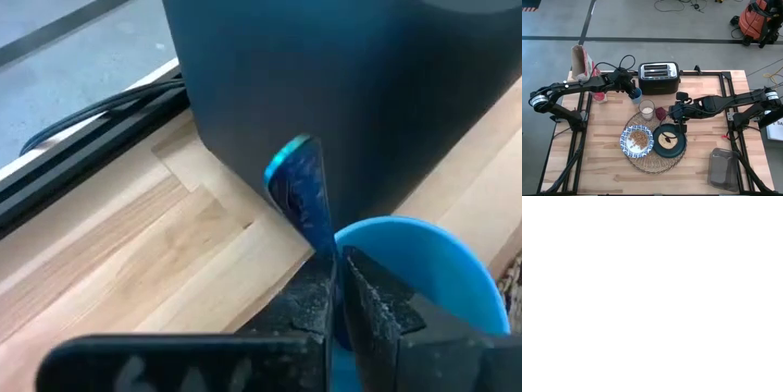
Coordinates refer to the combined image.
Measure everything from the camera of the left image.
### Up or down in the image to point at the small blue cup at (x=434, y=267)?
down

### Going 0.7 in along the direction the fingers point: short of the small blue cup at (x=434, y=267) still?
Yep

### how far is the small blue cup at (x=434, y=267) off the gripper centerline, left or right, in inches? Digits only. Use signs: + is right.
1.7

